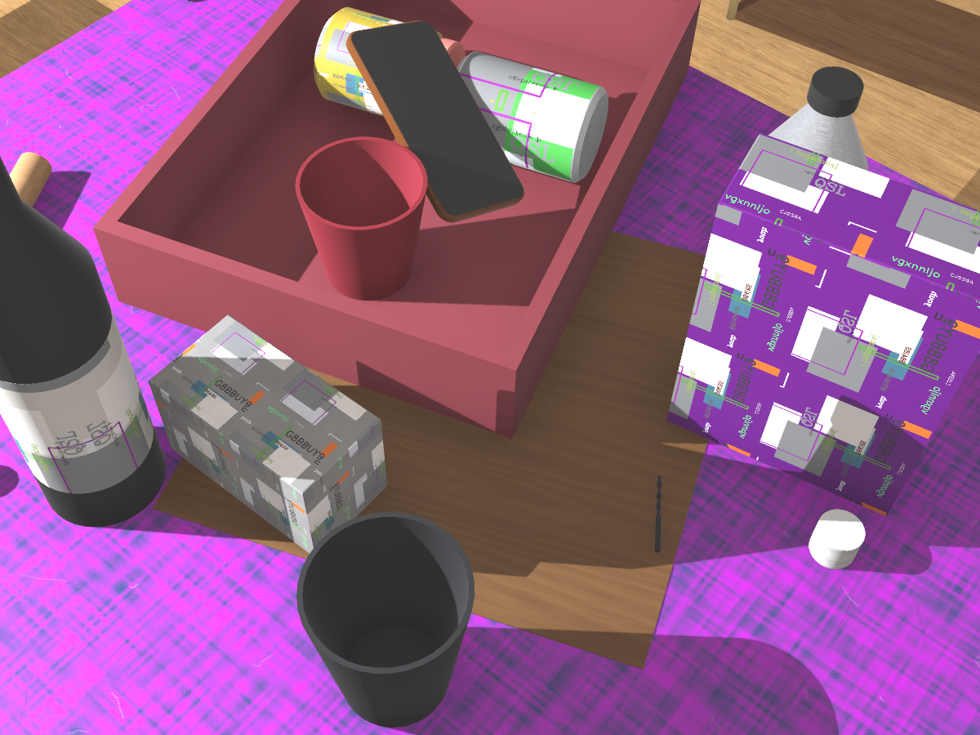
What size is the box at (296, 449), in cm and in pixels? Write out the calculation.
Physical size: about 14.8 cm
Edge pixels: (175, 357), (368, 504)
Size in pixels = sqrt((368 - 175)^2 + (504 - 357)^2) = 243 px
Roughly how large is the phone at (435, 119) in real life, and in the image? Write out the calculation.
Physical size: about 15.9 cm
Edge pixels: (385, 26), (486, 212)
Size in pixels = sqrt((486 - 385)^2 + (212 - 26)^2) = 212 px
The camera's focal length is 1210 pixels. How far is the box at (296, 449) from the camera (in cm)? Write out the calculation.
Distance from the camera = focal length * physical size / size in pixels = 1210 * 14.8 / 243 = 73.7 cm
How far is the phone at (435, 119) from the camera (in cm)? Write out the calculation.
Distance from the camera = focal length * physical size / size in pixels = 1210 * 15.9 / 212 = 90.8 cm
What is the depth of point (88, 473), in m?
0.699
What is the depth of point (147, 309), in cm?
84.8
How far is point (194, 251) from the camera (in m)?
0.784
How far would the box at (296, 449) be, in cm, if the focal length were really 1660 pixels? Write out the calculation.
Distance from the camera = focal length * physical size / size in pixels = 1660 * 14.8 / 243 = 101.1 cm
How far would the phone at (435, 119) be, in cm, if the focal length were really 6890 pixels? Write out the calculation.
Distance from the camera = focal length * physical size / size in pixels = 6890 * 15.9 / 212 = 516.8 cm
